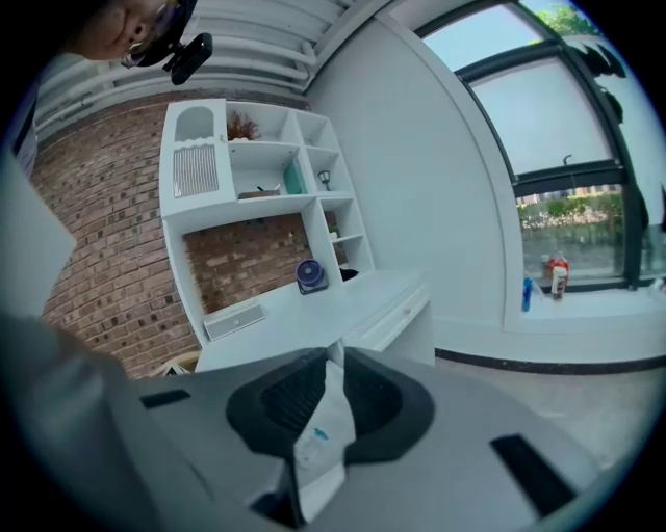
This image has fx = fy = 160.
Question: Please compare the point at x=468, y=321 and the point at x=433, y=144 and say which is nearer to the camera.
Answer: the point at x=433, y=144

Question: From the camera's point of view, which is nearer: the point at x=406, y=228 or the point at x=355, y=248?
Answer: the point at x=406, y=228

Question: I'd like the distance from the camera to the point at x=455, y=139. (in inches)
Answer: 20.9 inches

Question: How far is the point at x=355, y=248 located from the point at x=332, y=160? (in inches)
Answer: 24.6 inches

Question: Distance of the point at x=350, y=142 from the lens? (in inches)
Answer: 35.6 inches

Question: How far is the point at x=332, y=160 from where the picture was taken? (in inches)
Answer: 37.3 inches

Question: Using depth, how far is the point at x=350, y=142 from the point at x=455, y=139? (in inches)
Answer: 25.6 inches

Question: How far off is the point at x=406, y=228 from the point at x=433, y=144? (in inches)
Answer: 18.7 inches

